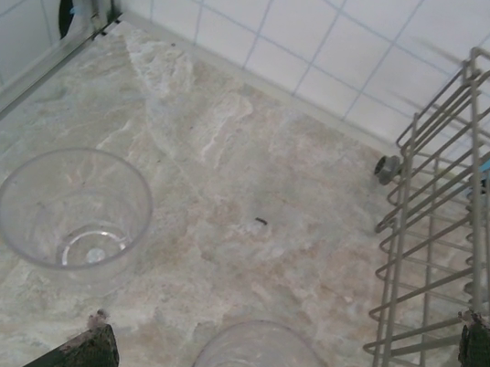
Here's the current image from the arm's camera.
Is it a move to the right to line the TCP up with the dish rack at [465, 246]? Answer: Yes
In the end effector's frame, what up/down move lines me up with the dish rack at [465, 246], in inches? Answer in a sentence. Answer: The gripper should go 6.0 in down.
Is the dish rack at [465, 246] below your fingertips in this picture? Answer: No.
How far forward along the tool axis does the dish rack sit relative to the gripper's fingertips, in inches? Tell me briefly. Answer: Roughly 11.8 in.
